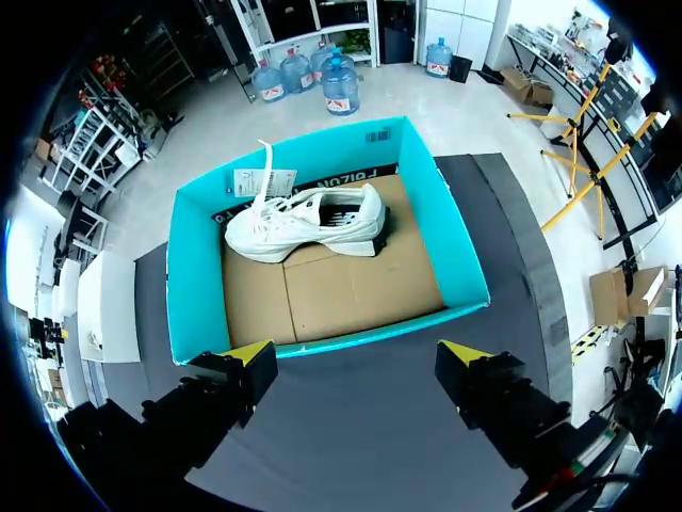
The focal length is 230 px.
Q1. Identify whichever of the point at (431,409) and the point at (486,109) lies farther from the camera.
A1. point at (486,109)

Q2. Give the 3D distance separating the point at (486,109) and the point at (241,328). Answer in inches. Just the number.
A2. 94.5

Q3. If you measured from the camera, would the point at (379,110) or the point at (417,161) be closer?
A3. point at (417,161)

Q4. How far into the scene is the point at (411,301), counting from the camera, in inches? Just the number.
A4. 13.9

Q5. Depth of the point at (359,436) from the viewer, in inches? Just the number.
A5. 11.9

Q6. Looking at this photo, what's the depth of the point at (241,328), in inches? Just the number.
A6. 14.2

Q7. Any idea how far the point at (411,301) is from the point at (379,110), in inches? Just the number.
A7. 68.6

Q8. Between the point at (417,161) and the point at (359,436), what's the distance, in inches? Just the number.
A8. 18.1

